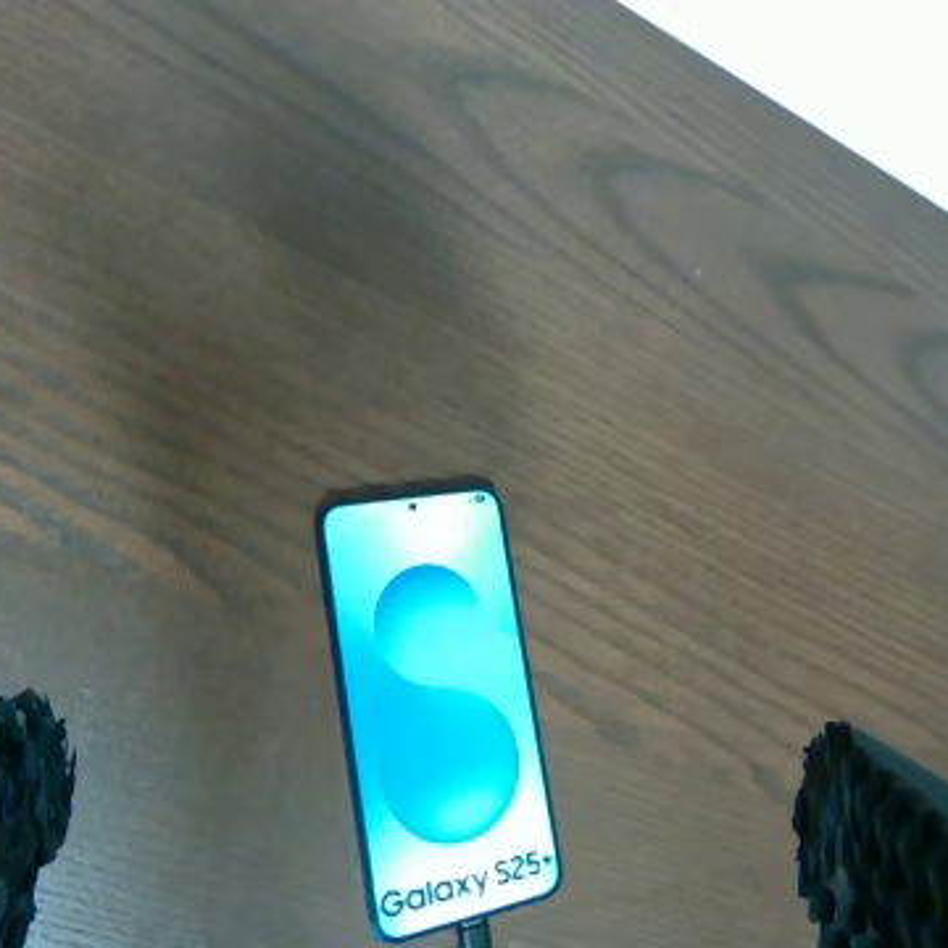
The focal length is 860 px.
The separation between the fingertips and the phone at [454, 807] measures 0.23 metres.
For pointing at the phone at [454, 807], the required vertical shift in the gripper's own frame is down.
